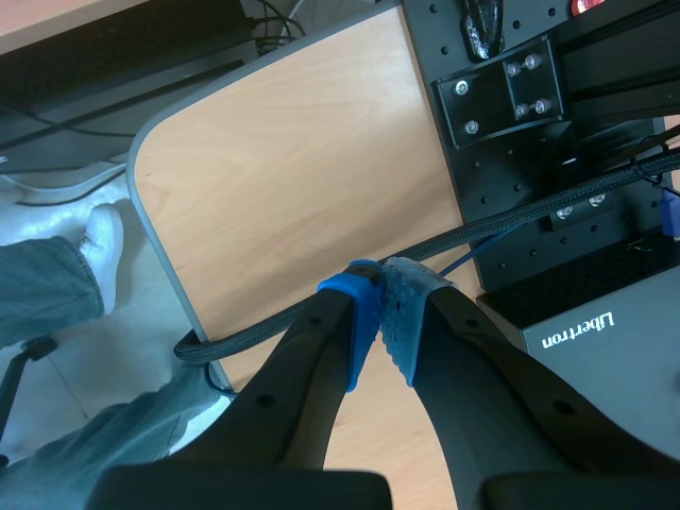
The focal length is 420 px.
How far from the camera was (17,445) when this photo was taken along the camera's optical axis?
3.528ft

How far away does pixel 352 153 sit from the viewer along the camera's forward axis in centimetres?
33.0

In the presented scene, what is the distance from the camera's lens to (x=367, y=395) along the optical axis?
38.7 cm

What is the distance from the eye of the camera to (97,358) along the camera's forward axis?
104.8 cm

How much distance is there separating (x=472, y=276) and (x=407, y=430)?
0.162 metres

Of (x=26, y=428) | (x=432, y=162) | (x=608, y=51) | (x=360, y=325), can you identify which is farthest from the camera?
(x=26, y=428)

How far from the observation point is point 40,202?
0.954 metres

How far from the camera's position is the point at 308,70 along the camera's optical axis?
310 millimetres

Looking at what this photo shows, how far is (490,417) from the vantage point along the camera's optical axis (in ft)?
0.253

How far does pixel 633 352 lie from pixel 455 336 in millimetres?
309

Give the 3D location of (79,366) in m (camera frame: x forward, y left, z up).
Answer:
(1.047, 0.669, -0.260)

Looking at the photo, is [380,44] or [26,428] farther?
[26,428]

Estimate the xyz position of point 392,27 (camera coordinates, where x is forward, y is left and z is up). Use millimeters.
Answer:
(312, -37, 178)

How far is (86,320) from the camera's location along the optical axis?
928mm

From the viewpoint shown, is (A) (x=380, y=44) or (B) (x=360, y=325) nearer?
(B) (x=360, y=325)

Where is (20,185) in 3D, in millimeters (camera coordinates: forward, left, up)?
(939, 733, 178)

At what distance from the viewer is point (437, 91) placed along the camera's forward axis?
0.316 m

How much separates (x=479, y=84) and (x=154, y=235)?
276 millimetres

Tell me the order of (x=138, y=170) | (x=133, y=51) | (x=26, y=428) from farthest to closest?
(x=26, y=428)
(x=133, y=51)
(x=138, y=170)

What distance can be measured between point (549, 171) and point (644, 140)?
85mm

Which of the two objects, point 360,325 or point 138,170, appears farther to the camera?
point 138,170

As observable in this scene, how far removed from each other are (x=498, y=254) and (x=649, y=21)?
19.4 centimetres

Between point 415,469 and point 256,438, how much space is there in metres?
0.406
